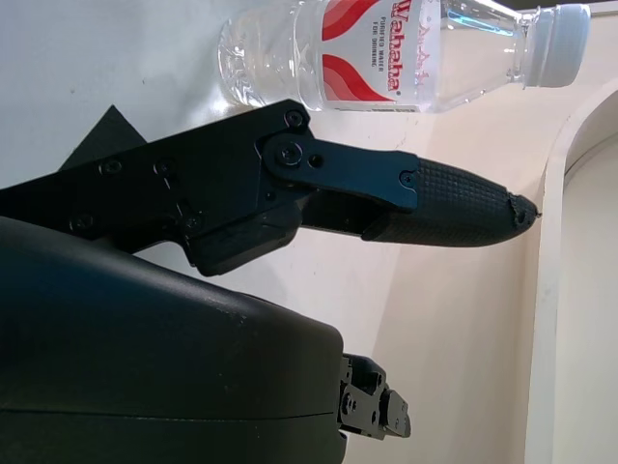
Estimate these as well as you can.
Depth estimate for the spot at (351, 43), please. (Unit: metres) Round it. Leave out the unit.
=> 0.18
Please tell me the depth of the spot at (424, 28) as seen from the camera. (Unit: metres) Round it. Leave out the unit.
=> 0.16
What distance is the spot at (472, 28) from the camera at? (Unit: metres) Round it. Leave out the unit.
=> 0.16
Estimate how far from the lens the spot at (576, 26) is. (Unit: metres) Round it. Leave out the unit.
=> 0.15
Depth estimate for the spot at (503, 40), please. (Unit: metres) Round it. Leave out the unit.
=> 0.16
